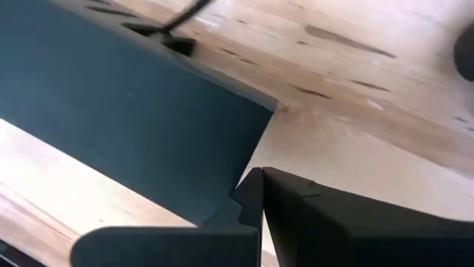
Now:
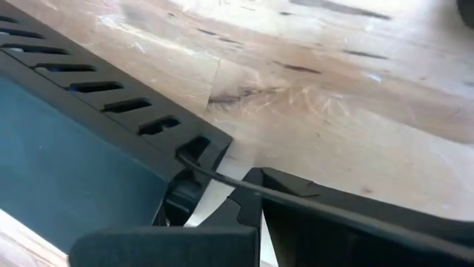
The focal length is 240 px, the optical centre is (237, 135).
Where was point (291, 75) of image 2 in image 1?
[303, 97]
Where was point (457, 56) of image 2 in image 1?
[448, 94]
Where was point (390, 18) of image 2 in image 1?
[395, 57]
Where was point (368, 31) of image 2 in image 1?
[375, 66]
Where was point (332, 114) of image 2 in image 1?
[336, 134]
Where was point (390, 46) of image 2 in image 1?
[393, 80]
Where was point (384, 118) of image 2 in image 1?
[381, 140]
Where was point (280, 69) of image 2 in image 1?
[294, 91]
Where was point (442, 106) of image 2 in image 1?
[431, 134]
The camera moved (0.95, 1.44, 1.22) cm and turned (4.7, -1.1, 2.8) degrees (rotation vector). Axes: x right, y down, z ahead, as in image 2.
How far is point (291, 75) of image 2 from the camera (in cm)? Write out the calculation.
Same point in image 1: (303, 97)
Lens distortion: small
Corrected for the turn = (303, 97) rotated by (-4.7, 1.1, -2.8) degrees = (306, 114)
Parallax in y = 114 - 75 = 39 px
Pixels from centre = 114 - 135 = -21 px
Depth = (focal length * move down - pixels from centre * move ahead) / parallax = (240 * 1.44 - (-21) * 1.22) / 39 = (345.6 - (-25.62)) / 39 = 371.22 / 39 = 9.5 cm
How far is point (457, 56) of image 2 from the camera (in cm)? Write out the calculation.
Same point in image 1: (448, 94)
Lens distortion: small
Corrected for the turn = (448, 94) rotated by (-4.7, 1.1, -2.8) degrees = (452, 103)
Parallax in y = 103 - 56 = 47 px
Pixels from centre = 103 - 135 = -32 px
Depth = (focal length * move down - pixels from centre * move ahead) / parallax = (240 * 1.44 - (-32) * 1.22) / 47 = (345.6 - (-39.04)) / 47 = 384.64 / 47 = 8.2 cm
